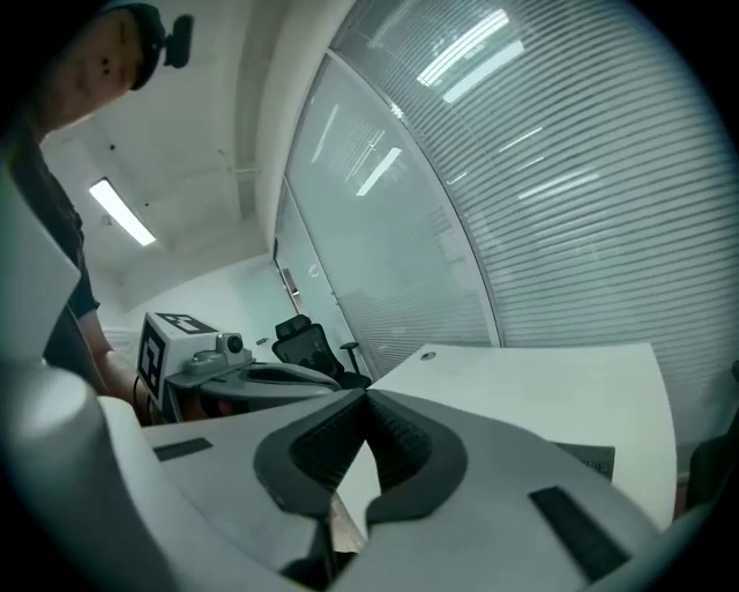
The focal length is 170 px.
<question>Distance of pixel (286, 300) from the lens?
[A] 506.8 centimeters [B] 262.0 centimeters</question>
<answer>[B] 262.0 centimeters</answer>
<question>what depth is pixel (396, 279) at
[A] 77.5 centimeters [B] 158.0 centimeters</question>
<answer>[A] 77.5 centimeters</answer>
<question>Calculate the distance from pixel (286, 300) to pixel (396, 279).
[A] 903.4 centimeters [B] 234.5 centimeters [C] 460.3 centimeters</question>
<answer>[B] 234.5 centimeters</answer>
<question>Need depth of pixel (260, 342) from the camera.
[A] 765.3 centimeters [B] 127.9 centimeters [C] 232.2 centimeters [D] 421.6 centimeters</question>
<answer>[C] 232.2 centimeters</answer>
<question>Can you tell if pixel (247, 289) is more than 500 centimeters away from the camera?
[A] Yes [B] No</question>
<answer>[B] No</answer>
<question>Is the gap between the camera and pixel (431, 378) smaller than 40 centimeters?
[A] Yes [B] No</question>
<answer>[B] No</answer>
